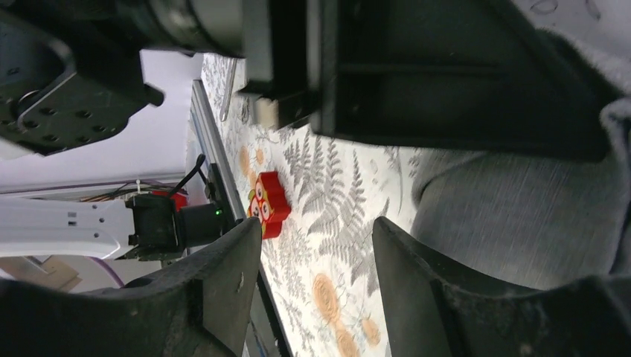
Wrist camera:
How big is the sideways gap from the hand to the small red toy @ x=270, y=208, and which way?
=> Roughly 1.8 in left for the small red toy @ x=270, y=208.
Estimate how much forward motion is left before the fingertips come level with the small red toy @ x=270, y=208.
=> 3.7 in.
